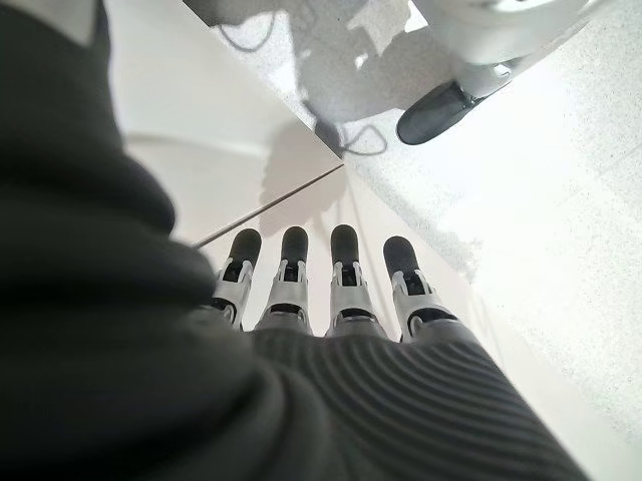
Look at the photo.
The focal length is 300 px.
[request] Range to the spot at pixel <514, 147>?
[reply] About 49.1 cm.
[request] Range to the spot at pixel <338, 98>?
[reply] About 52.5 cm.
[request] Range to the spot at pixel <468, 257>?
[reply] About 55.6 cm.
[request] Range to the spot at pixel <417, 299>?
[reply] About 9.3 cm.
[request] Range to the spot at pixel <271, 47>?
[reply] About 51.9 cm.
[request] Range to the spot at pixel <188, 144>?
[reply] About 21.4 cm.
